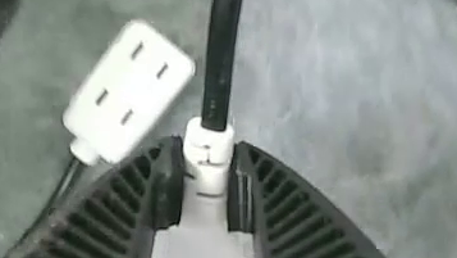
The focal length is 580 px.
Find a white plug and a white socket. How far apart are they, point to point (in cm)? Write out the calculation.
White plug: at (199, 250), depth ≈ 13.4 cm
White socket: at (127, 94), depth ≈ 21.8 cm
Gap in the image plane ≈ 4.7 cm
Depth gap = 21.8 - 13.4 = 8.4 cm
Distance = √(gap in the image plane² + depth gap²) = √(4.7² + 8.4²) = 9.6 cm
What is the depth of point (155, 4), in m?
0.24
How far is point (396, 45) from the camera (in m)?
0.25
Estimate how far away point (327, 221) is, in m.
0.10
